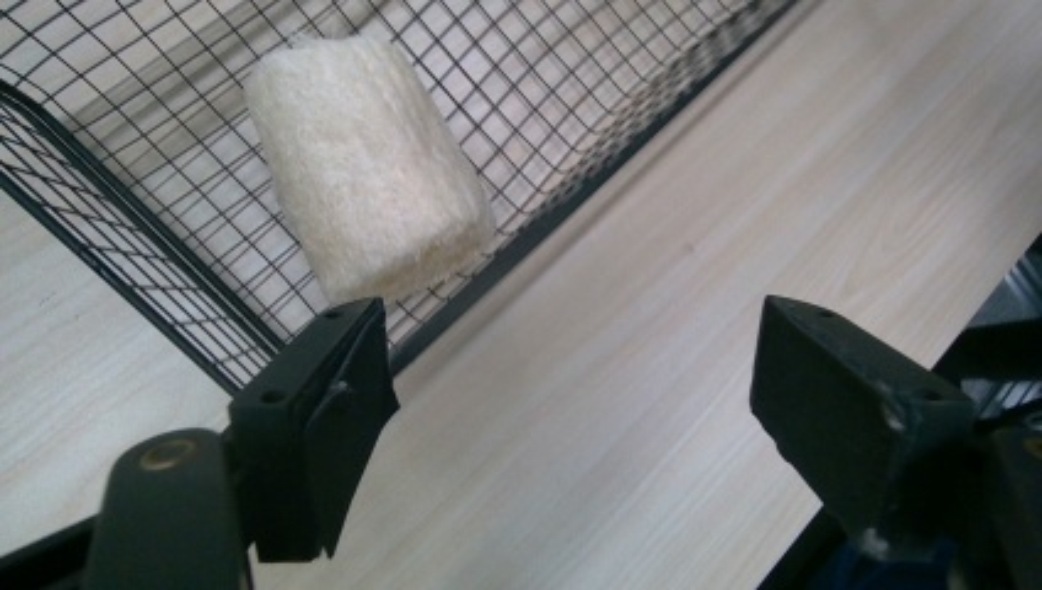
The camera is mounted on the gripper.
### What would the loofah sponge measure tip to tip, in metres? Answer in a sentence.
The true length of the loofah sponge, not its pixel size, is 0.081 m.

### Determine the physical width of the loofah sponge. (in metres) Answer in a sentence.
Measured across, the loofah sponge comes to 0.057 m.

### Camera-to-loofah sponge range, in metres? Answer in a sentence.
The picture puts the loofah sponge at a depth of 0.157 m.

